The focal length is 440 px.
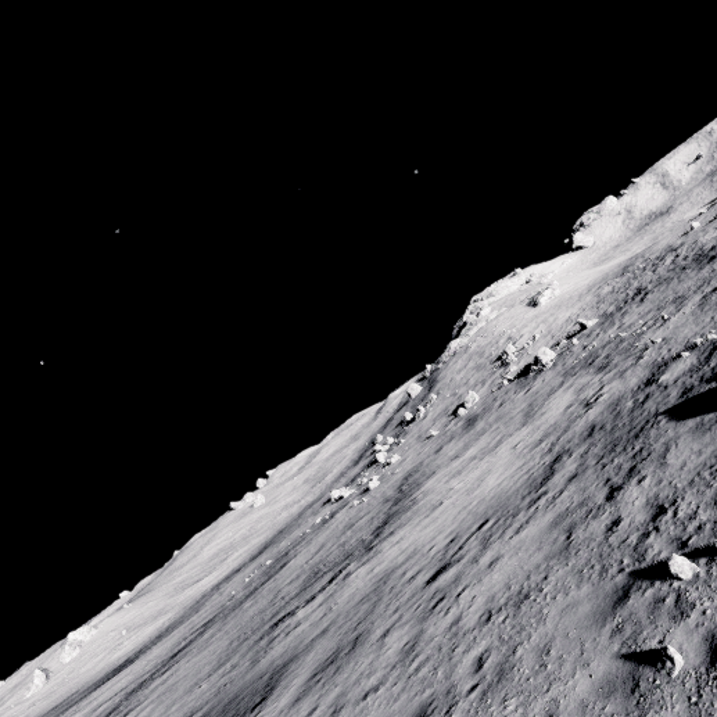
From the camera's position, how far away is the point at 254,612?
26086mm

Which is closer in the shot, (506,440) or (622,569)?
(622,569)

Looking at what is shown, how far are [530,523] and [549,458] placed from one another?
5.04 meters

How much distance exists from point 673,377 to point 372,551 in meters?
14.6

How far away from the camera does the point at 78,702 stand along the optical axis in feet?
131

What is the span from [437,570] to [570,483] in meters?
4.78

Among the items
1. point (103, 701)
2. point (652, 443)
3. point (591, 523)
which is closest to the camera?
point (591, 523)

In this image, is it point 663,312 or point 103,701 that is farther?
point 103,701

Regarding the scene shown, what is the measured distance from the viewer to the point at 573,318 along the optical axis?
170 ft

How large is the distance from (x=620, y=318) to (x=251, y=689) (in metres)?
33.1

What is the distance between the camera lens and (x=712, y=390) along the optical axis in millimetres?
12149

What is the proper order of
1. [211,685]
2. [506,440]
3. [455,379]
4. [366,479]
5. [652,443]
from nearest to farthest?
[652,443] → [211,685] → [506,440] → [366,479] → [455,379]

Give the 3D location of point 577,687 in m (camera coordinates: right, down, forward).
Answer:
(3.06, 4.55, 6.20)

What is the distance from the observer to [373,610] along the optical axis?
46.2 feet

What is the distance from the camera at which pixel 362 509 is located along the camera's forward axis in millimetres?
34393

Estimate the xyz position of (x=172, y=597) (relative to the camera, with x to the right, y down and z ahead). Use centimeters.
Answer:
(-2857, 3702, 7301)

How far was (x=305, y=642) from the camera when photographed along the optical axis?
15.7 m

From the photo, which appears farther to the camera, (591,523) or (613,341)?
(613,341)

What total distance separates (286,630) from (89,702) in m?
28.2

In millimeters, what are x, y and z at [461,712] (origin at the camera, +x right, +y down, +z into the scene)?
(1695, 5722, 7386)

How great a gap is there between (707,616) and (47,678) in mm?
85185

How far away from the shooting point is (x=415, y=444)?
164 feet

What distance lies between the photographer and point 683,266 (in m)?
34.6
